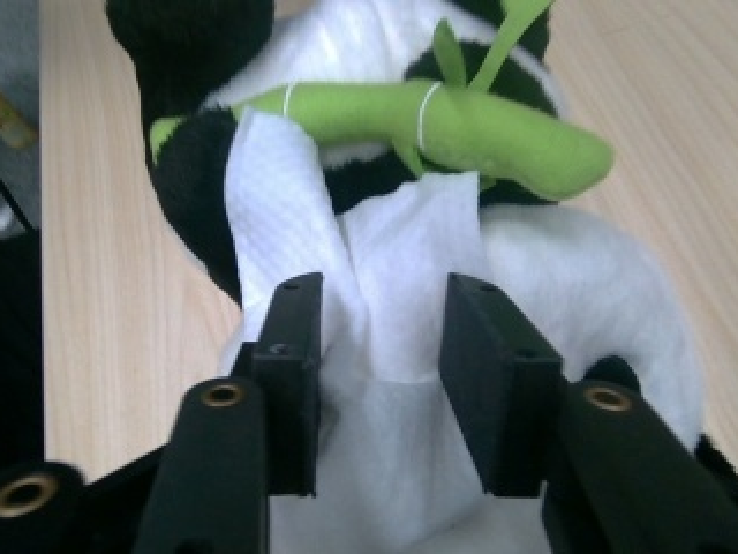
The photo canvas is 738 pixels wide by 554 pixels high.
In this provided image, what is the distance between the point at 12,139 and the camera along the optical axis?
1051 mm

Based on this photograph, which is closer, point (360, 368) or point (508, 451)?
point (508, 451)

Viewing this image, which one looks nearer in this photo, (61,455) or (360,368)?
(360,368)

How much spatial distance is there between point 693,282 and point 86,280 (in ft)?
0.896

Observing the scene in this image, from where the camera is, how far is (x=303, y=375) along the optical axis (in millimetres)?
69

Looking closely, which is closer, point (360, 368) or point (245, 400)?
point (245, 400)

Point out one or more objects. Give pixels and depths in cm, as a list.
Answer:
- bunched white wipe (400, 287): 9.8 cm
- bamboo stalk (469, 128): 11.9 cm

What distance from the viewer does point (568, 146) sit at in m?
0.103

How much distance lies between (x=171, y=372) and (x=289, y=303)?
5.85 inches

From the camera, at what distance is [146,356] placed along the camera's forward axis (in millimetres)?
213

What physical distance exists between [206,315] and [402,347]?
0.148 metres

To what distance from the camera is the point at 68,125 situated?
0.266 m

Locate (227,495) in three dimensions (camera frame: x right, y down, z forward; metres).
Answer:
(-0.014, 0.022, 0.049)

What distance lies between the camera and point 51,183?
0.821ft

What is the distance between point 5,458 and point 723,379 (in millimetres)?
372

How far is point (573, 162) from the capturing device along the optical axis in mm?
103

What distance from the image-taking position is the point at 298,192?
0.365 feet

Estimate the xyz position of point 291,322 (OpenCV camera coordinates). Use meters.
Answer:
(-0.012, 0.007, 0.078)
